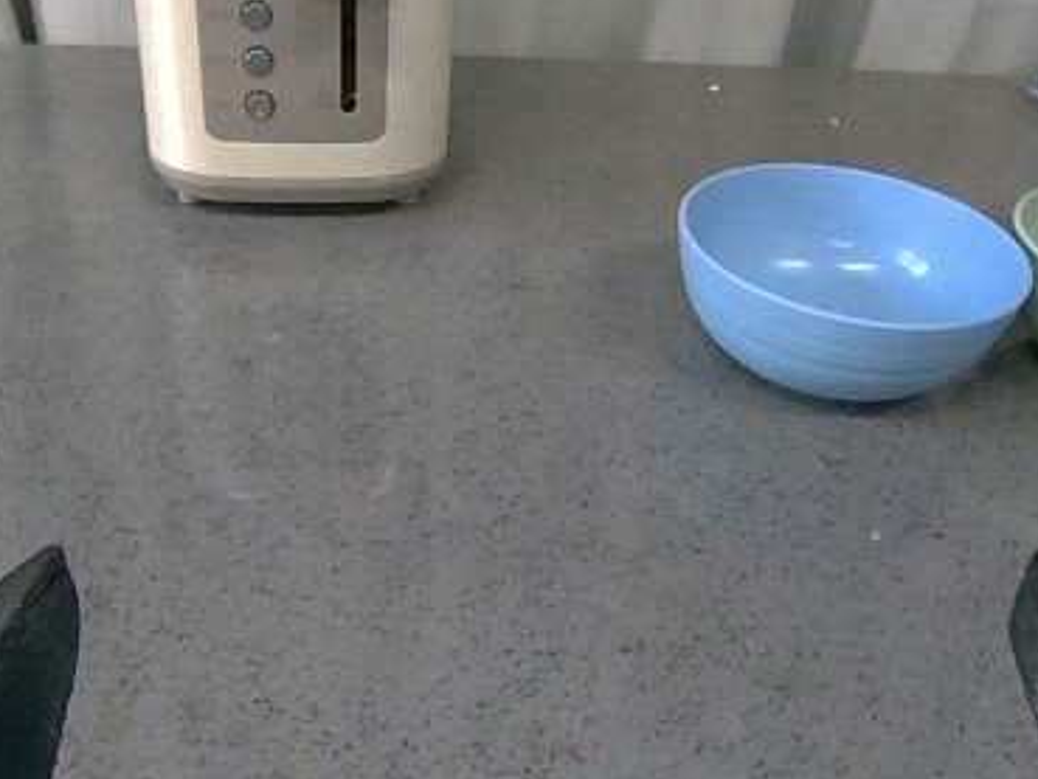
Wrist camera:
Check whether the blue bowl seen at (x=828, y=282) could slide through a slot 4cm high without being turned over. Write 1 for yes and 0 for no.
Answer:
0
